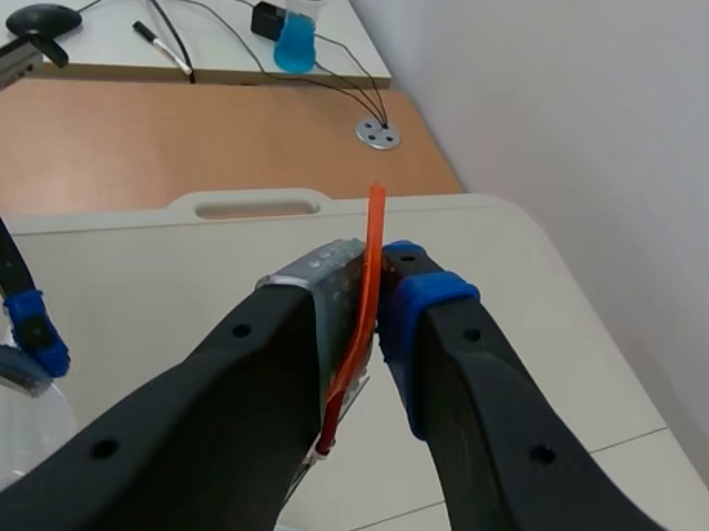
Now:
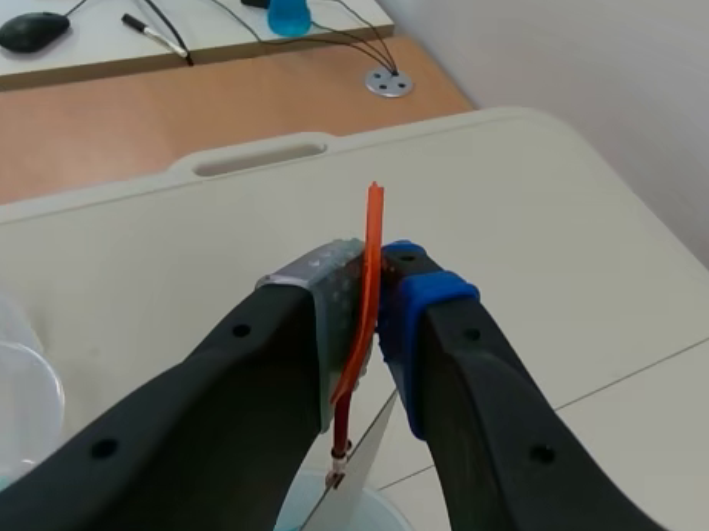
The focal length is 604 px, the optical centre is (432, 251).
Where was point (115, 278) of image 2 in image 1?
[111, 306]
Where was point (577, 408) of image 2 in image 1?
hidden
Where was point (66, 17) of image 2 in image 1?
[79, 14]
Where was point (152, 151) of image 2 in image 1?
[143, 162]
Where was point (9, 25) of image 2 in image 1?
[22, 12]
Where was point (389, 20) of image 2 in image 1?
[387, 73]
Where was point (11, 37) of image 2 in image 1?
[21, 25]
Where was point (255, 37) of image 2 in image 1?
[259, 67]
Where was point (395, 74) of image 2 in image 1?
[385, 127]
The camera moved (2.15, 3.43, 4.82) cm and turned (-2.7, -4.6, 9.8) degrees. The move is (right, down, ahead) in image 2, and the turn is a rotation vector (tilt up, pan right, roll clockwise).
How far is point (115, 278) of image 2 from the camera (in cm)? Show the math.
Match in image 1: (111, 306)
Lens distortion: small
Without the rotation = (111, 306) rotated by (2.7, 4.6, -9.8) degrees = (183, 323)
Shift in x = 183 − 115 = 68 px
Pixels from centre = 183 − 432 = -249 px
Depth = (focal length × move right − pixels from centre × move ahead) / shift = (604 × 2.15 − (-249) × 4.82) / 68 = (1298.6 − (-1200.18)) / 68 = 2498.78 / 68 = 36.7 cm
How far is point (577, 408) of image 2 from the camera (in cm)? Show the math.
Match in image 1: hidden, so can't triangulate
Depth ≈ 35.5 cm
